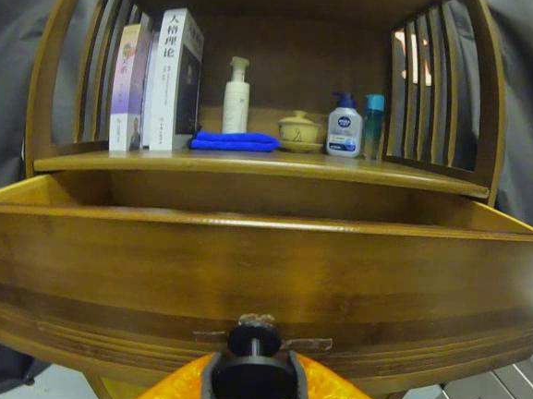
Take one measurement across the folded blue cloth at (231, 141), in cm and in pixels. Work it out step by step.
True size ≈ 13.3 cm
Endpoints: (190, 141), (278, 142)
Size in pixels = √((278 - 190)² + (142 - 141)²) = 88 px
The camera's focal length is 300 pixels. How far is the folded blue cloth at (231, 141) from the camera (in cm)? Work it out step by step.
Distance from the camera = focal length × true size / size in pixels = 300 × 13.3 / 88 = 45.3 cm
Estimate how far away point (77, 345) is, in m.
0.149
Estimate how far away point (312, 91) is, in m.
0.548
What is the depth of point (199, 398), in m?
0.094
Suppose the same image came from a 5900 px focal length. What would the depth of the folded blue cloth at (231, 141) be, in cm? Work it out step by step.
Distance from the camera = focal length × true size / size in pixels = 5900 × 13.3 / 88 = 891.7 cm
